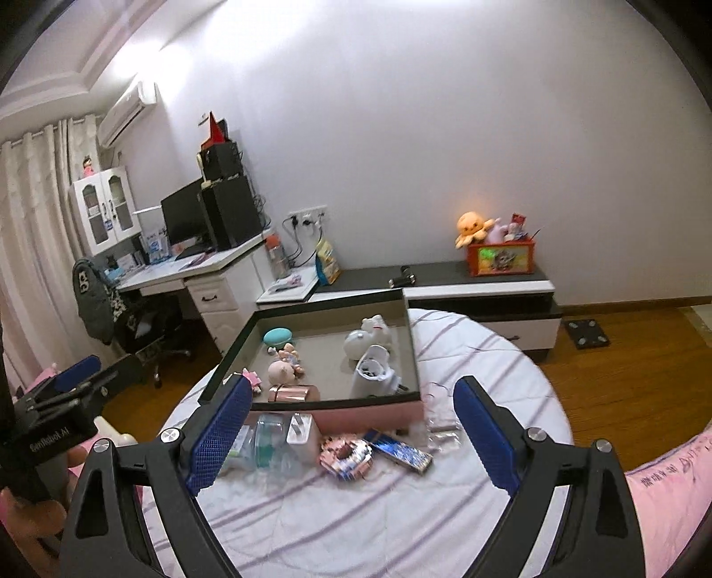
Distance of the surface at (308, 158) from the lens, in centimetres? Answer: 130.9
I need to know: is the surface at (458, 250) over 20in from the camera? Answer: Yes
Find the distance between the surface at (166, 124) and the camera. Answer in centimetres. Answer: 134.9
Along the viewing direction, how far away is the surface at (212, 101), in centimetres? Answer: 121.4
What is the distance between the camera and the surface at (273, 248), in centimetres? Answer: 149.4
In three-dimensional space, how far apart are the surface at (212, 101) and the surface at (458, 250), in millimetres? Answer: 1765
